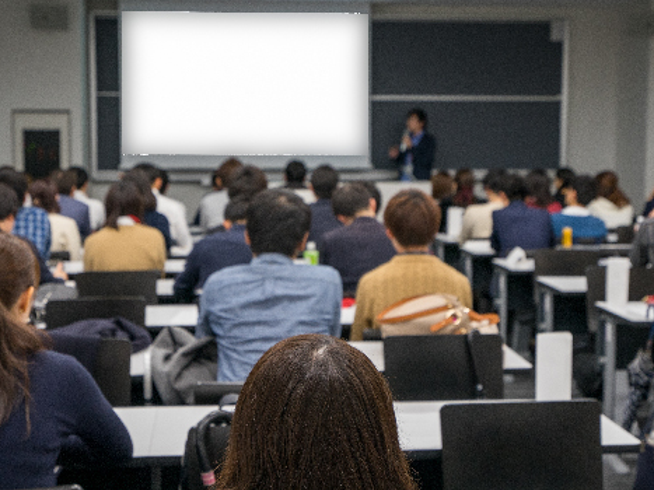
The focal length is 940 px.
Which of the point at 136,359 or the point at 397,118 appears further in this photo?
the point at 397,118

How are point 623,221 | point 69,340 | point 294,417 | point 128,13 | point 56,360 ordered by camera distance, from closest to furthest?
point 294,417 → point 56,360 → point 69,340 → point 623,221 → point 128,13

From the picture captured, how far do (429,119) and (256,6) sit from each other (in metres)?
2.55

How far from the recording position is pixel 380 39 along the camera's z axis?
11543mm

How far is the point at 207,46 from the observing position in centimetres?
1100

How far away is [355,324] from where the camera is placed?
356cm

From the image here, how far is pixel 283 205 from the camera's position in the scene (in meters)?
3.17

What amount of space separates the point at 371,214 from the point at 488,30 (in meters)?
7.31

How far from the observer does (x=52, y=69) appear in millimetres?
10595

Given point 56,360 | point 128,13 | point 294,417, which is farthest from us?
point 128,13

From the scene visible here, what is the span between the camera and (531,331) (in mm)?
6153

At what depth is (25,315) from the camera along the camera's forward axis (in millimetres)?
2201

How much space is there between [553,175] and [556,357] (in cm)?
983

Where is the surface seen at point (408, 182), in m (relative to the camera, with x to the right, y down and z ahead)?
(0.96, -0.74, 11.16)

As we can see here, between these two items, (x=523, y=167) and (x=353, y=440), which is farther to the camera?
(x=523, y=167)

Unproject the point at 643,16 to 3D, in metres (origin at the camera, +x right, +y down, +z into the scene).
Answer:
(3.73, -2.70, 11.16)

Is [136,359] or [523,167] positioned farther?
[523,167]

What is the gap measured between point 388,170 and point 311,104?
4.31ft

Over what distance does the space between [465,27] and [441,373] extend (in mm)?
9435

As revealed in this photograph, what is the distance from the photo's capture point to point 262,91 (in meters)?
11.1

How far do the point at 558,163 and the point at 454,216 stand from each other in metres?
4.54

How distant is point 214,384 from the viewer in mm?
2614

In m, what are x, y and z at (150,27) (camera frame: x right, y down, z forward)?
(-2.06, -2.55, 10.95)
